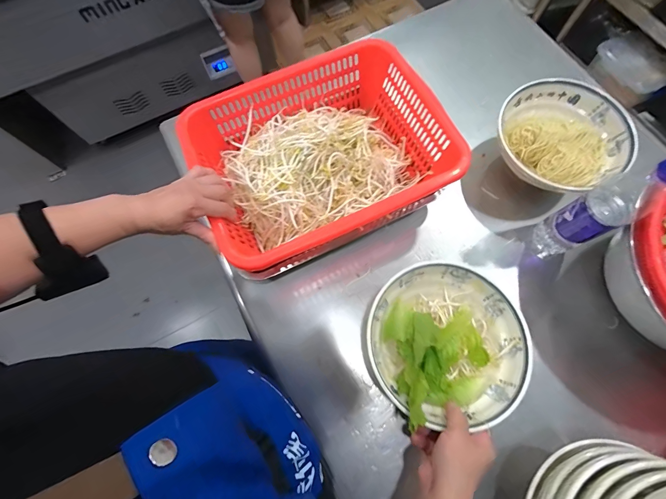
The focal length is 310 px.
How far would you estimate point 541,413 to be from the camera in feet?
1.53

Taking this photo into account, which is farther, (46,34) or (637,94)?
(637,94)

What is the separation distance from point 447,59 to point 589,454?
75.5 cm

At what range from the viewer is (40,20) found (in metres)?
1.02

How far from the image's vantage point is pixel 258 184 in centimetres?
48.7

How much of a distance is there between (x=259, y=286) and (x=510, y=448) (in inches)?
17.90

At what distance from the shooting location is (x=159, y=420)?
0.617 ft

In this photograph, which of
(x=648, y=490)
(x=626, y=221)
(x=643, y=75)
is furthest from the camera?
(x=643, y=75)

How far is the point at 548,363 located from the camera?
500mm

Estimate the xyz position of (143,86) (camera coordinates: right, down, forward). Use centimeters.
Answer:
(-87.2, -74.8, 141.0)

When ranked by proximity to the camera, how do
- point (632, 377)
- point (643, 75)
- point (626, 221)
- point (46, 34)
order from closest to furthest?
point (626, 221)
point (632, 377)
point (46, 34)
point (643, 75)

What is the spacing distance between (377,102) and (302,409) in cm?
56.1

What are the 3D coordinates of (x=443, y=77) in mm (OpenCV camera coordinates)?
(255, -397, 708)

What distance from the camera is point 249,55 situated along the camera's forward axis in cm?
134.0

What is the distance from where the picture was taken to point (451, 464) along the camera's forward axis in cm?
33.0

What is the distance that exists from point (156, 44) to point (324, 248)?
1.34 metres

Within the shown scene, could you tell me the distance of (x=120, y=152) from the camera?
5.461 feet

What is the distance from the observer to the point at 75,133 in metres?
1.47

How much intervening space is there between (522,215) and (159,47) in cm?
150.5

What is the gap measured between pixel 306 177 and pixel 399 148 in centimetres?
18.8

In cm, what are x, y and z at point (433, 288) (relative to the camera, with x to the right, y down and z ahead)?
(15.4, 5.9, 47.2)

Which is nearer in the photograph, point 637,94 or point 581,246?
point 581,246
